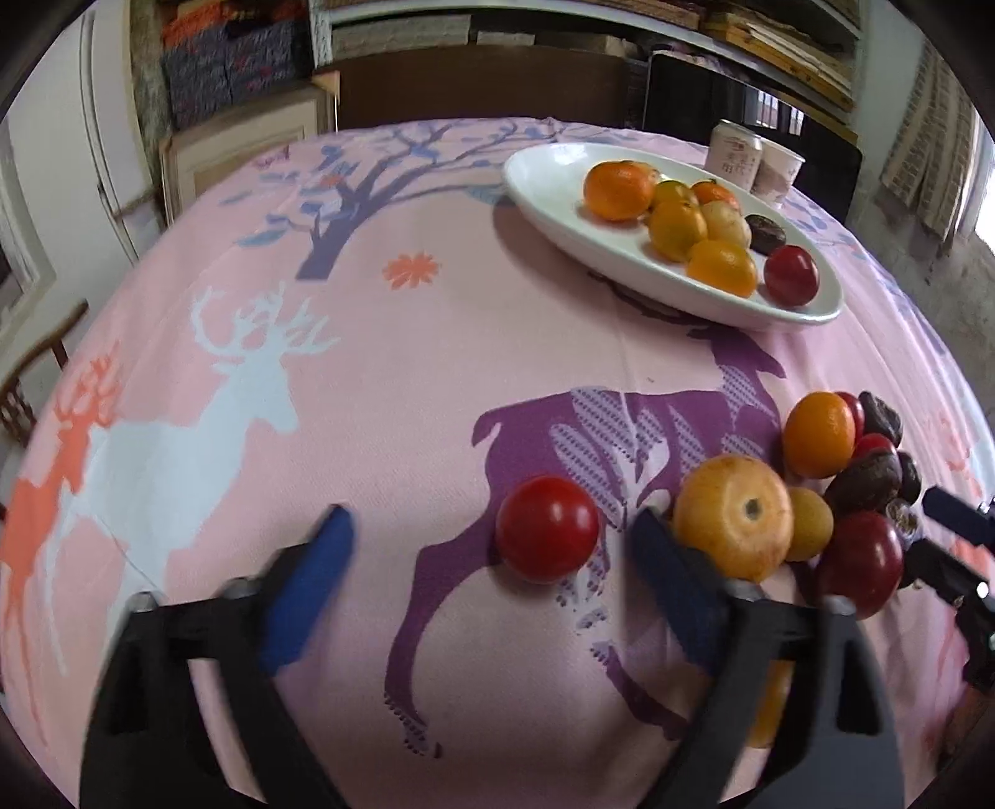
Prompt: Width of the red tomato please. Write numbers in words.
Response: Three centimetres

